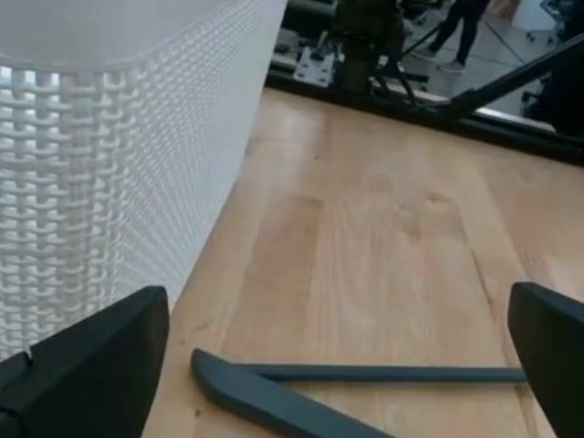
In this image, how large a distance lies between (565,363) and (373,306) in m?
0.296

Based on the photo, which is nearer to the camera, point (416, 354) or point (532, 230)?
point (416, 354)

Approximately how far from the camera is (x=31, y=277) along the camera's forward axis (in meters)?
0.137

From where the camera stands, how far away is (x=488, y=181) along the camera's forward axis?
0.626m

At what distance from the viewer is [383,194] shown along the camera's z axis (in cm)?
53.8

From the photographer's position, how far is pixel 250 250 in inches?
15.89

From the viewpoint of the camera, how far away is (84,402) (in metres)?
0.072

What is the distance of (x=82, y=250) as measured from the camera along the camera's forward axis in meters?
0.137

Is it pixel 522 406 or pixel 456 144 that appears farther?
pixel 456 144

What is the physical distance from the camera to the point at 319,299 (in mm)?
374

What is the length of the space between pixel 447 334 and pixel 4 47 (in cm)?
34.3

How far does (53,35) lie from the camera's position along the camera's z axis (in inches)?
3.91

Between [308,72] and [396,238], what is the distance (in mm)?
381

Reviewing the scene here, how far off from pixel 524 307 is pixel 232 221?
1.126ft

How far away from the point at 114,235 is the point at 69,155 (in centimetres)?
3.2

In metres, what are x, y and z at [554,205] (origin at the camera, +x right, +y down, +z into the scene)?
(0.311, -0.016, 0.614)

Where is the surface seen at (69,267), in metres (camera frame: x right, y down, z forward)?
(-0.060, 0.013, 0.138)

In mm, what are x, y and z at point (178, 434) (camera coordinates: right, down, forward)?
(-58, 109, 262)

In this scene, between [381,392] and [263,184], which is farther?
[263,184]

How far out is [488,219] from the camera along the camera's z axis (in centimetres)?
54.2

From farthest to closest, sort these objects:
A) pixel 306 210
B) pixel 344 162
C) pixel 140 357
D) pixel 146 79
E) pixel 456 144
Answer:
pixel 456 144
pixel 344 162
pixel 306 210
pixel 146 79
pixel 140 357

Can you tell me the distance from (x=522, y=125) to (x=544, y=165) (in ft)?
0.308

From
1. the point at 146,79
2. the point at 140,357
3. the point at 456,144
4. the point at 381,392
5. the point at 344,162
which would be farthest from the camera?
the point at 456,144
